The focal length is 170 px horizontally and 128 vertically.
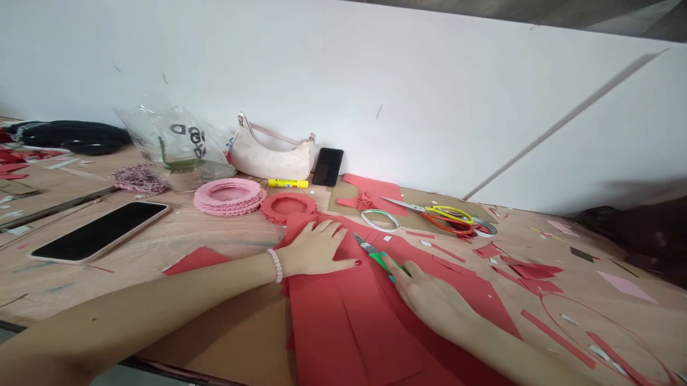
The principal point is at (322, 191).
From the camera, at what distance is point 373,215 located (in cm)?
42.9

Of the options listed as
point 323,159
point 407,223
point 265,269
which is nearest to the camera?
point 265,269

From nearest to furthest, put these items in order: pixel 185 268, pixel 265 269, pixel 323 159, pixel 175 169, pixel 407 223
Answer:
pixel 265 269, pixel 185 268, pixel 175 169, pixel 407 223, pixel 323 159

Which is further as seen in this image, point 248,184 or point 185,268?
point 248,184

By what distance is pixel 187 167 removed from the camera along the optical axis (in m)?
0.363

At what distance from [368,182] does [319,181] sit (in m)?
0.172

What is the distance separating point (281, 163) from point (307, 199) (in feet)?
0.547

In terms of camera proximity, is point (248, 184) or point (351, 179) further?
point (351, 179)

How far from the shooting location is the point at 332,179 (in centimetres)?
53.5

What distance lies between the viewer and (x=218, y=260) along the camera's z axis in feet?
0.888

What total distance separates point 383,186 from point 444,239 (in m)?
0.254

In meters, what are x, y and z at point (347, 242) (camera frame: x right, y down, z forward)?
(0.050, 0.137, 0.340)

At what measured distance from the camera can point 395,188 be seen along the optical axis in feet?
1.879

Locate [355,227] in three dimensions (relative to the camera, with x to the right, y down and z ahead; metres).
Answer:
(0.075, 0.110, 0.382)

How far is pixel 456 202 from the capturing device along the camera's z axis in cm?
57.4

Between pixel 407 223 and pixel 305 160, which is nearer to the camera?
pixel 407 223

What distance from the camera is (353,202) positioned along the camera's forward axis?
46.1 cm

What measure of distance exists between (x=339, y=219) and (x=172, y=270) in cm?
30.8

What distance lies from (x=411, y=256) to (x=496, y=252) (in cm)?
23.3

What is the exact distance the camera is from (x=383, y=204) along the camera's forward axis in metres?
0.472

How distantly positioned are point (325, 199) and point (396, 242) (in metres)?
0.220

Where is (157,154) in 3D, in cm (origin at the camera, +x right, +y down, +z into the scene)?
(-33.0, -9.8, 33.7)

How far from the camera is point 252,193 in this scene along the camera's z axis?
394 mm
